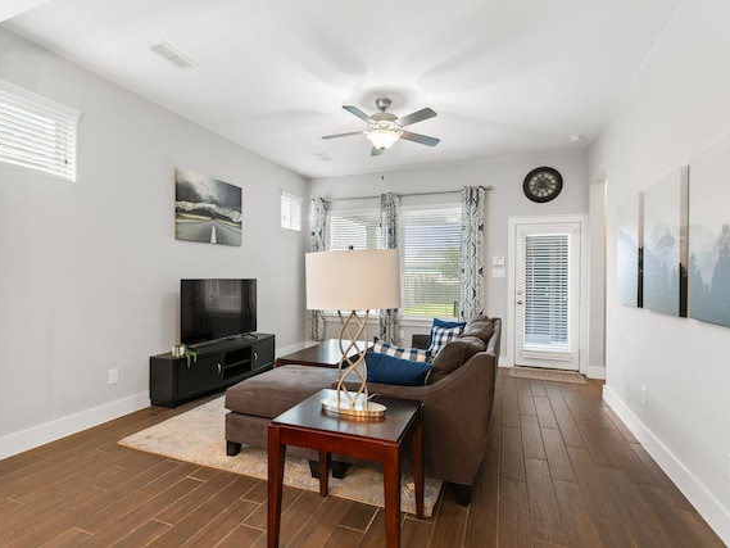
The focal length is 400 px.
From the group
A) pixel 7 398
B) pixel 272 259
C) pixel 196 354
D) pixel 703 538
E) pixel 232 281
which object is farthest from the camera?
pixel 272 259

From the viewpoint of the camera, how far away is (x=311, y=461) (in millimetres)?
2483

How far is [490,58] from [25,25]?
128 inches

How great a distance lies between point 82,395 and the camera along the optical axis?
3245 mm

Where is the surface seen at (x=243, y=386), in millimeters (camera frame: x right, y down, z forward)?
(-827, 766, 2725)

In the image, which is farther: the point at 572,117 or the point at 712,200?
the point at 572,117

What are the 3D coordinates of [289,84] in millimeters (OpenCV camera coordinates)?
(-653, -1637, 3464)

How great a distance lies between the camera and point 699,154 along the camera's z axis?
7.16 feet

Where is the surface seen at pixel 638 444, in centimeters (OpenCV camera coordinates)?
(207, 129, 305)

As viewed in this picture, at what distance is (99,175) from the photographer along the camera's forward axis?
3.38 m

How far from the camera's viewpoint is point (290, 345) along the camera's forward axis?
20.5ft

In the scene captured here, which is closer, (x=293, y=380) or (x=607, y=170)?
(x=293, y=380)

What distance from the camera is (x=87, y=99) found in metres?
3.26

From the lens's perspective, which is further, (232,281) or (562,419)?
(232,281)

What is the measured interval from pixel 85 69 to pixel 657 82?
4.37 meters

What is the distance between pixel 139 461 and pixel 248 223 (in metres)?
3.21

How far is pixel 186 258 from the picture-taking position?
4.28m

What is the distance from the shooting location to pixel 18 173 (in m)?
2.81

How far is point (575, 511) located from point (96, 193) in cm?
407

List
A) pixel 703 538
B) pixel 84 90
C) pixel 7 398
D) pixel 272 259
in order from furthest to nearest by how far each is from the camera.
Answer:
pixel 272 259, pixel 84 90, pixel 7 398, pixel 703 538

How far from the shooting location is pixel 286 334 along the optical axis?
20.2ft

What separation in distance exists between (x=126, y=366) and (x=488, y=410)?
3.17 m

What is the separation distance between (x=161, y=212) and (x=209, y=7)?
211 cm
